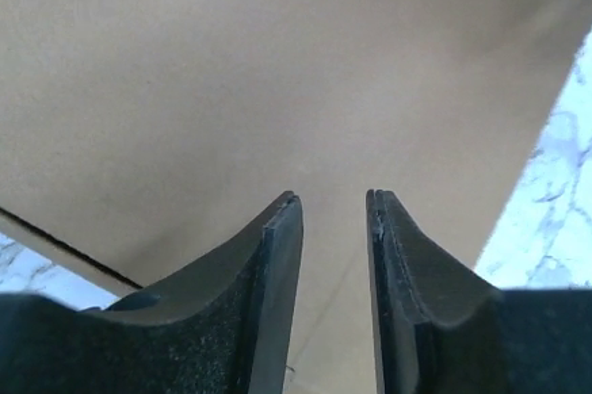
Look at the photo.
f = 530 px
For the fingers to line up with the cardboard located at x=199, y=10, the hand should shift 48 mm to the left.
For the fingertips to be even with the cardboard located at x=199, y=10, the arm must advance 71 mm.
